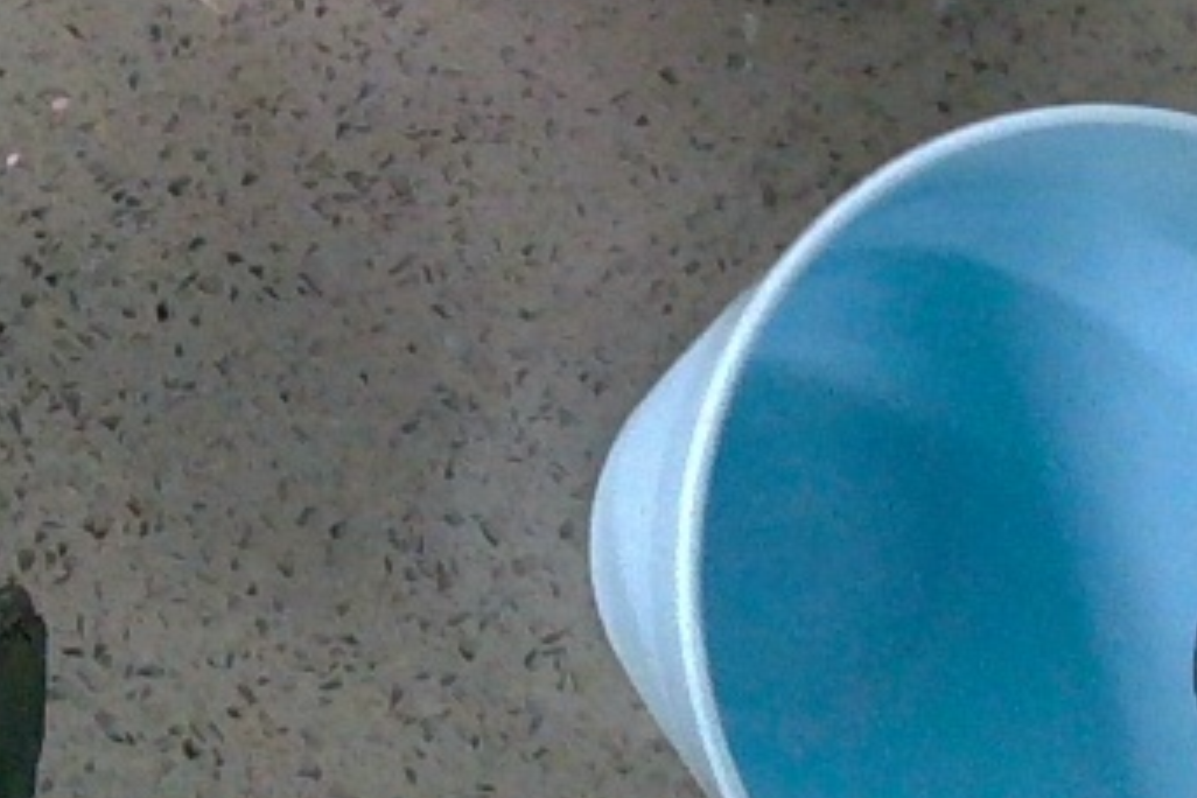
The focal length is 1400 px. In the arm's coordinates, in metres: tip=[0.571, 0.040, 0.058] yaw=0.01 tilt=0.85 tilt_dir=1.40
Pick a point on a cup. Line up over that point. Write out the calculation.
Cup: pixel (1104, 358)
Going straight down, the gripper lands at: (428, 671)
Error right in the picture ≈ 0.065 m
Error up in the picture ≈ 0.031 m
Picture right, in the arm's axes = (cos(yaw), sin(yaw)) = (cos(0.01), sin(0.01)) = (1.000, 0.010)
Picture up, in the arm's axes = (-sin(yaw), cos(yaw)) = (-0.010, 1.000)
Move = error right · picture right + error up · picture up = 0.065 · (1.000, 0.010) + 0.031 · (-0.010, 1.000) = (0.065, 0.032) m
New position = tip + move = (0.571, 0.040) + (0.065, 0.032) = (0.636, 0.072) m
Distance to move = √(0.065² + 0.032²) = 0.072 m
Lined up already (within 0.02 m)? 0.072 ≥ 0.02, so no
